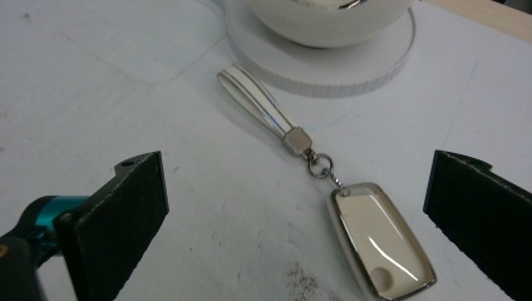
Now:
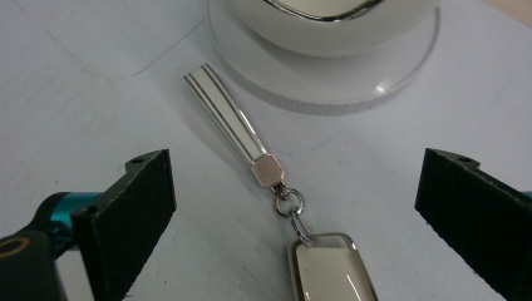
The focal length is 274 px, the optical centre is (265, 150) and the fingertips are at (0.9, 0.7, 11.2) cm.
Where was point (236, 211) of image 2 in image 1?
[275, 178]
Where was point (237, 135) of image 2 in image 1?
[269, 114]
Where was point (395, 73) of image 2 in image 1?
[388, 59]
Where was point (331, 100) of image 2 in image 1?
[342, 82]
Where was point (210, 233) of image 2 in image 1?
[255, 198]
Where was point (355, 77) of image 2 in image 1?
[357, 64]
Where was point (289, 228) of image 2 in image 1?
[323, 187]
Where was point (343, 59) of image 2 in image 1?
[344, 49]
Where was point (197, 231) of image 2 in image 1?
[243, 197]
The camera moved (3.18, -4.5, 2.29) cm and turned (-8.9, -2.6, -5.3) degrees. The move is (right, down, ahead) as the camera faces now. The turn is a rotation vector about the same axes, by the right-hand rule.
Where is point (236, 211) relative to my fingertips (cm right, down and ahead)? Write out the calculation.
Same point in image 1: (275, 178)
Lens distortion: small
Corrected for the turn = (275, 178) rotated by (8.9, 2.6, 5.3) degrees = (287, 137)
Shift in y = 137 - 211 = -74 px
Pixels from centre = 137 - 150 = -13 px
Depth = (focal length * move down - pixels from centre * move ahead) / shift = (274 * (-4.5) - (-13) * 2.29) / (-74) = (-1233 - (-29.77)) / (-74) = -1203.23 / (-74) = 16.3 cm
Right of the camera = (x - centre x) * depth / focal length = (236 - 265) * 16.3 / 274 = -1.7 cm
Down from the camera = (y - centre y) * depth / focal length = (211 - 150) * 16.3 / 274 = 3.6 cm
Offset = (right, down, depth) - fingertips = (-1.7, 3.6, 16.3) - (0.9, 0.7, 11.2) = (-2.6, 2.9, 5.1) cm
If I closed now, would that point be between the fingertips? no
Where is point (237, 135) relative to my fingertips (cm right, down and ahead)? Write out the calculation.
Same point in image 1: (269, 114)
Lens distortion: small
Corrected for the turn = (269, 114) rotated by (8.9, 2.6, 5.3) degrees = (287, 71)
Shift in y = 71 - 135 = -64 px
Pixels from centre = 71 - 150 = -79 px
Depth = (focal length * move down - pixels from centre * move ahead) / shift = (274 * (-4.5) - (-79) * 2.29) / (-64) = (-1233 - (-180.91)) / (-64) = -1052.09 / (-64) = 16.4 cm
Right of the camera = (x - centre x) * depth / focal length = (237 - 265) * 16.4 / 274 = -1.7 cm
Down from the camera = (y - centre y) * depth / focal length = (135 - 150) * 16.4 / 274 = -0.9 cm
Offset = (right, down, depth) - fingertips = (-1.7, -0.9, 16.4) - (0.9, 0.7, 11.2) = (-2.6, -1.6, 5.2) cm
If I closed now, would that point be between the fingertips? no
